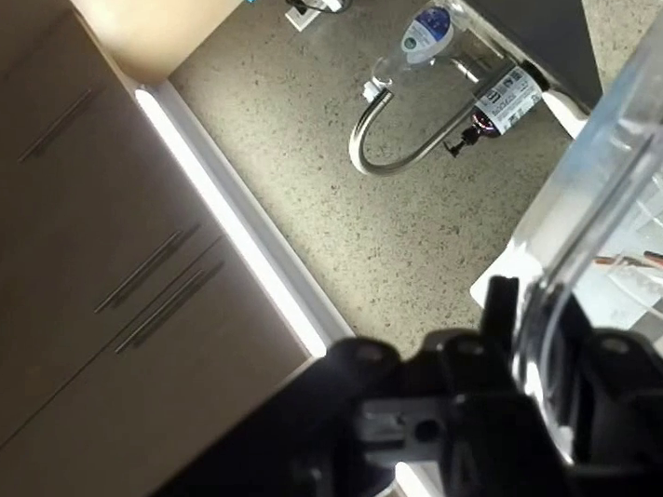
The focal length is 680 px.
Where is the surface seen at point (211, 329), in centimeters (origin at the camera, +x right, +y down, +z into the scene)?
(-19.2, 13.1, 113.3)

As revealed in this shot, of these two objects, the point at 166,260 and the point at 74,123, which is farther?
the point at 74,123

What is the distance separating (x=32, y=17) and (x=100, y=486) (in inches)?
38.59

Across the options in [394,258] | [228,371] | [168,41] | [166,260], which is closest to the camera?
[228,371]

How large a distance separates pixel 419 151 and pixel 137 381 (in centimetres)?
65.2

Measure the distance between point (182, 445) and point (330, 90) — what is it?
0.819 meters

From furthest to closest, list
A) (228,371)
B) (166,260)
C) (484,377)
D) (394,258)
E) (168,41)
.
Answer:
(168,41), (394,258), (166,260), (228,371), (484,377)

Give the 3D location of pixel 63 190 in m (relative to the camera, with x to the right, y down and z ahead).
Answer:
(-0.518, -0.113, 1.397)

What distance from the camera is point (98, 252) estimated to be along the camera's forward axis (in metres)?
1.306

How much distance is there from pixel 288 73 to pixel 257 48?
123 millimetres

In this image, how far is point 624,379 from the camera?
113 millimetres

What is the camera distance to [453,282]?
1262 millimetres

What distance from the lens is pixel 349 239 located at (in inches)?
55.29

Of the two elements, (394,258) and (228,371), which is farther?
(394,258)

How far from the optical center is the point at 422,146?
4.283ft

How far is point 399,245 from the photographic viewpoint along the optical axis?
1.342m

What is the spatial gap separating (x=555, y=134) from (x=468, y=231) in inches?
9.47

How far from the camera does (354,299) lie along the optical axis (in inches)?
53.77

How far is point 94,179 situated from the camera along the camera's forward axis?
1.363 meters

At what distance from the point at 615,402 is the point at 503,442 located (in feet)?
0.090

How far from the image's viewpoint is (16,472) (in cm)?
125.7

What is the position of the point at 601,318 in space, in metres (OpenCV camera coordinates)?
(0.447, 0.117, 1.093)
